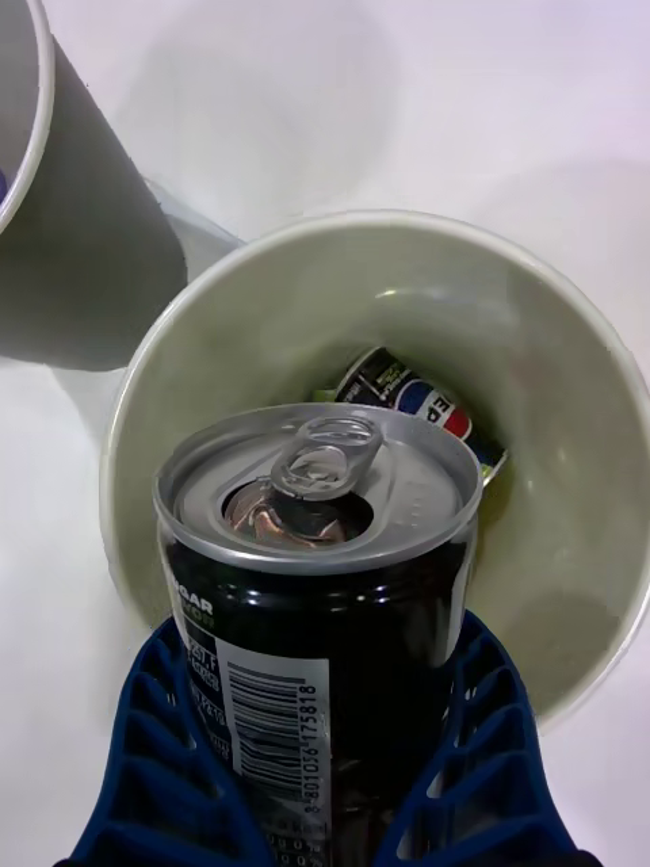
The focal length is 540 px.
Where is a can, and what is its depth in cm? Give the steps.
Location: (375, 377)
Endpoints: (347, 372), (505, 451)
Span in pixels = sqrt((505 - 347)**2 + (451 - 372)**2) = 177 px
True span ~ 10.8 cm
Distance = focal length * true span / span in pixels = 540 * 10.8 / 177 = 32.9 cm
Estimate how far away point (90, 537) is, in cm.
44.7
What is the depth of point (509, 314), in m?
0.235
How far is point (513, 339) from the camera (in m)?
0.249
